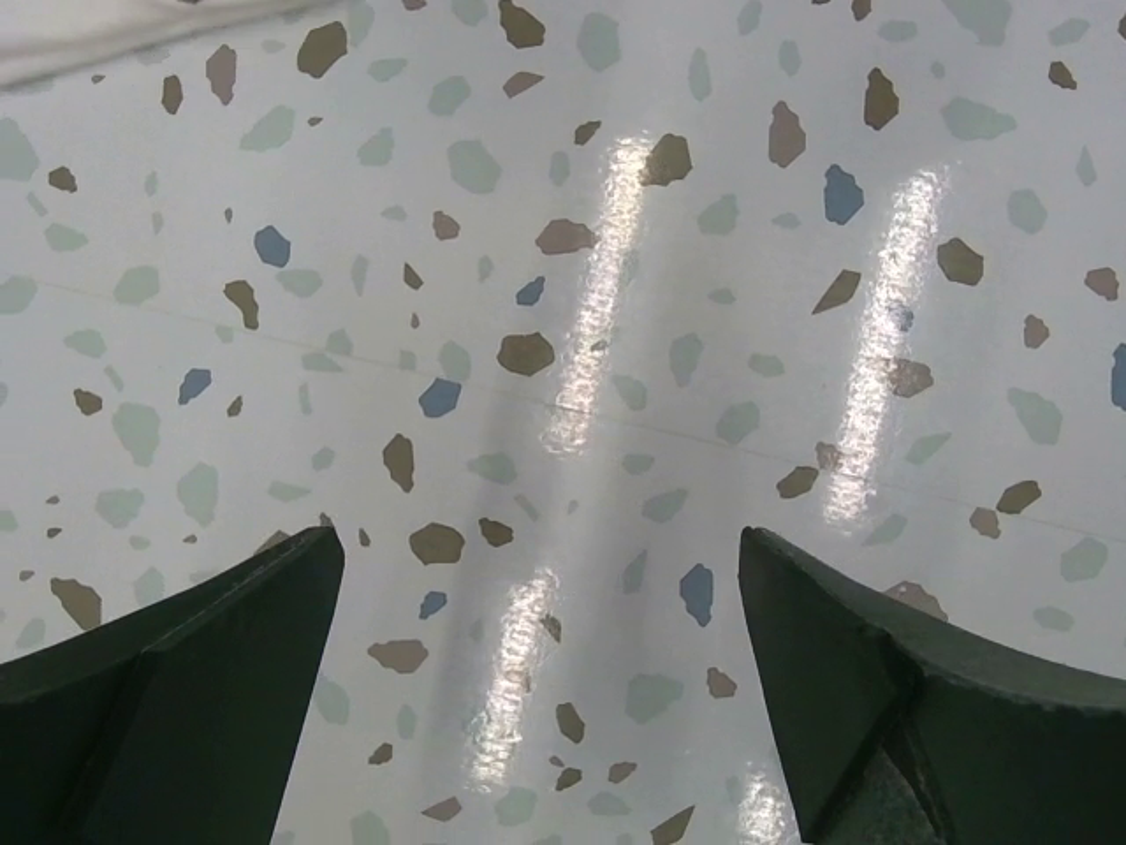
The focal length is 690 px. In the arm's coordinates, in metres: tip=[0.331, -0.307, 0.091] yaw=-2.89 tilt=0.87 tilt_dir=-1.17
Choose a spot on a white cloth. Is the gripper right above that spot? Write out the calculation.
White cloth: at (48, 36)
Where the gripper would land: (586, 505)
Error right in the picture ≈ -0.199 m
Error up in the picture ≈ 0.169 m
Picture right, in the arm's axes = (cos(yaw), sin(yaw)) = (cos(-2.89), sin(-2.89)) = (-0.969, -0.249)
Picture up, in the arm's axes = (-sin(yaw), cos(yaw)) = (0.249, -0.969)
Move = error right * picture right + error up * picture up = -0.199 * (-0.969, -0.249) + 0.169 * (0.249, -0.969) = (0.235, -0.114) m
Target = tip + move = (0.331, -0.307) + (0.235, -0.114) = (0.566, -0.421) m
Distance to move = sqrt(0.235^2 + (-0.114)^2) = 0.261 m
Lined up (within 0.02 m)? 0.261 >= 0.02, so no
